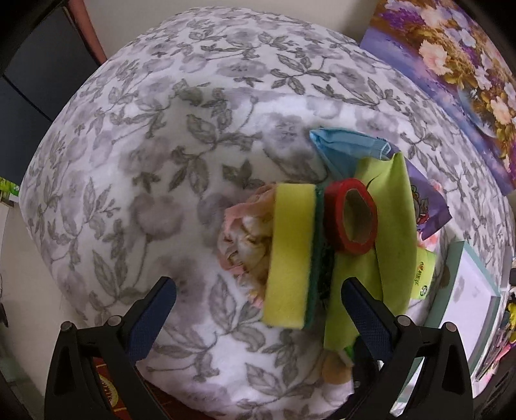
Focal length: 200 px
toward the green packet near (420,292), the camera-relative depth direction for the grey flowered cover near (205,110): closer
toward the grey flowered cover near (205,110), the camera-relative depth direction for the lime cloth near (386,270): farther
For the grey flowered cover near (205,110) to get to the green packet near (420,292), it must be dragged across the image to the right.
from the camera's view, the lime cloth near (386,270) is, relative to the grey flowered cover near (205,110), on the right.
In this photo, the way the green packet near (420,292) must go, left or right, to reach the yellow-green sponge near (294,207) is left.
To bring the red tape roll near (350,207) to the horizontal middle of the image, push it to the left.
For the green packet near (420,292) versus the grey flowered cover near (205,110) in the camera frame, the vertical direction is down.
